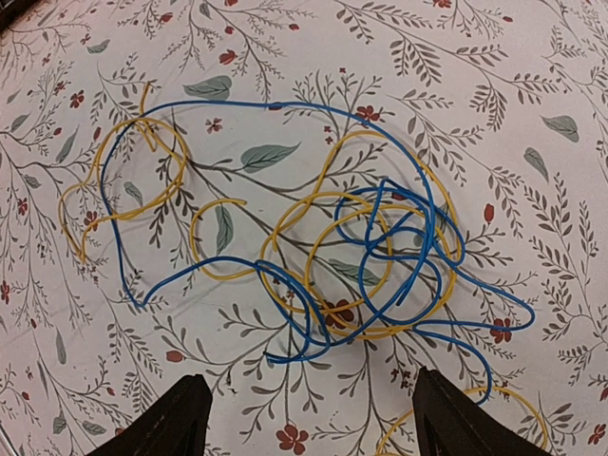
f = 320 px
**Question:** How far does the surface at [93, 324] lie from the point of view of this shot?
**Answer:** I'd say 17.0 centimeters.

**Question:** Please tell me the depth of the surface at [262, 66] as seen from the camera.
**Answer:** Somewhere near 18.0 centimeters.

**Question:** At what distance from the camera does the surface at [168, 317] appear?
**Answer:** It's roughly 16.5 centimeters from the lens.

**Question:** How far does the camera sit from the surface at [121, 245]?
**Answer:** Depth: 17.4 centimeters.

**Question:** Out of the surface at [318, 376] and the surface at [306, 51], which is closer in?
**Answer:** Closer: the surface at [318, 376]

